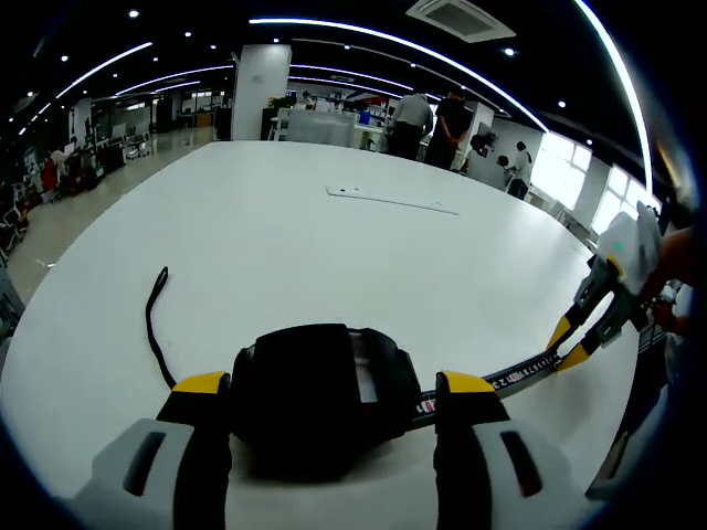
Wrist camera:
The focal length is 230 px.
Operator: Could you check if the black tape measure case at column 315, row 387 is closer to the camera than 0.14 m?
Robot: yes
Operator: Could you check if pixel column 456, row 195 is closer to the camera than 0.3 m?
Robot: no
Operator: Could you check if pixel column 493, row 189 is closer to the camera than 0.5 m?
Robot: no
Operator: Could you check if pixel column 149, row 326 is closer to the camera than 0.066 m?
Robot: no
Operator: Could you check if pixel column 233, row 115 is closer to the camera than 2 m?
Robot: no
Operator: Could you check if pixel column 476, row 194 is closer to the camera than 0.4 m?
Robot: no
